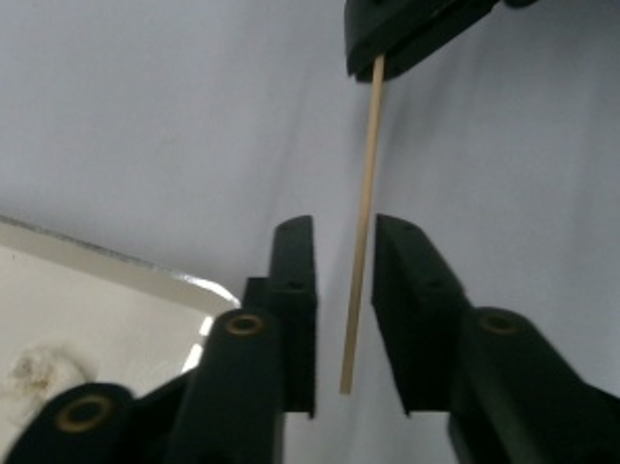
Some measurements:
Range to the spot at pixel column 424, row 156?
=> Close to 6.4 in.
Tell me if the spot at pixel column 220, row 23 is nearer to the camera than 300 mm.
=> yes
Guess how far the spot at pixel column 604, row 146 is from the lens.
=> That's 6.4 in.
